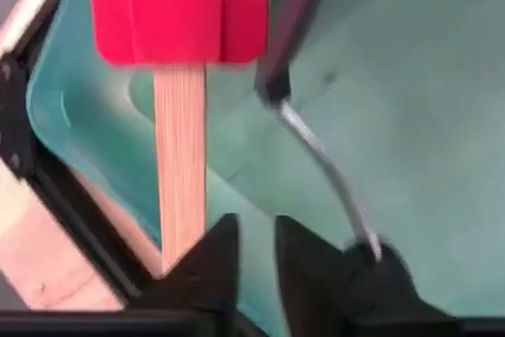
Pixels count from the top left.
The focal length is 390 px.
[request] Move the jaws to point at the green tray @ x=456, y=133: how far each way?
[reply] 3.8 inches right and 0.5 inches up
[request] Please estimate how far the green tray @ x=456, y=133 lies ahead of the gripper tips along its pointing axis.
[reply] ~2.9 inches
